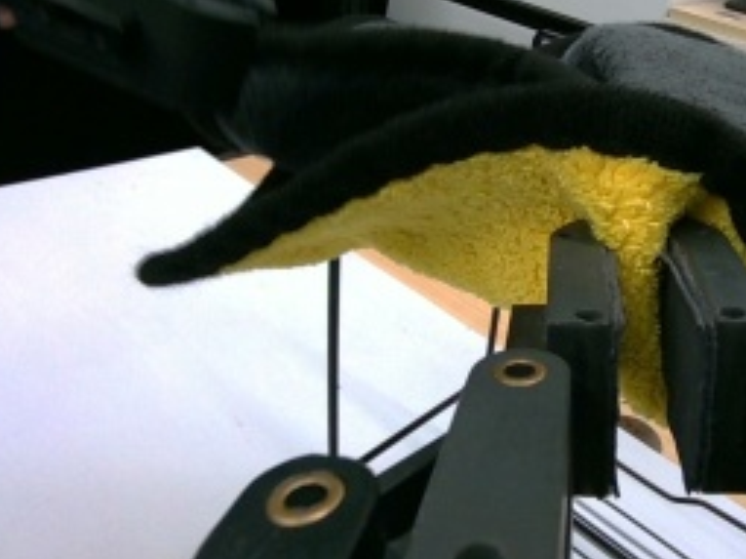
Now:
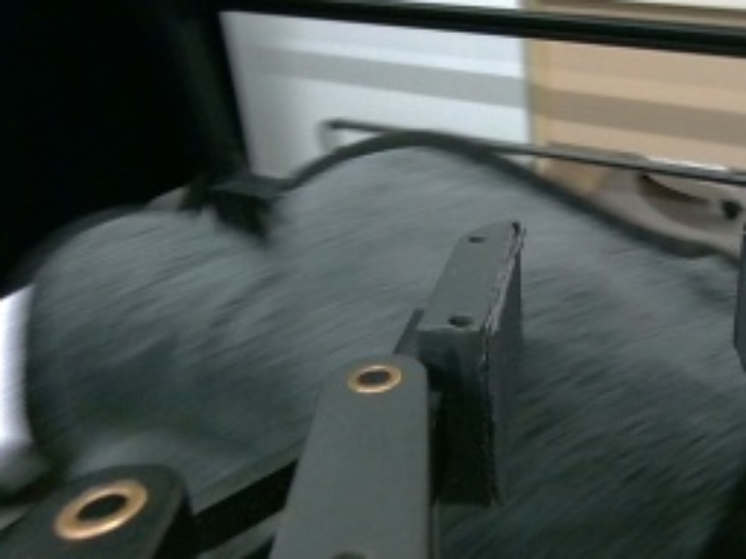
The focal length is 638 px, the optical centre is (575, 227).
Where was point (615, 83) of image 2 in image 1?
hidden
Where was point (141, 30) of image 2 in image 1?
out of view
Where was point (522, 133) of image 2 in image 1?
hidden
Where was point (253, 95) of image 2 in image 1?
hidden
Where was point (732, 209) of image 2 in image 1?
out of view
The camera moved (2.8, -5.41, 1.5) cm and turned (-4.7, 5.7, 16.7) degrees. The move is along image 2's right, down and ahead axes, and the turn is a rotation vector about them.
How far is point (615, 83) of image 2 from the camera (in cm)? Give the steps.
Same point in image 1: hidden, so can't triangulate
Estimated depth ≈ 144.3 cm
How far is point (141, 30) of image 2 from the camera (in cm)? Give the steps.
Same point in image 1: out of view, so can't triangulate
Estimated depth ≈ 138.1 cm
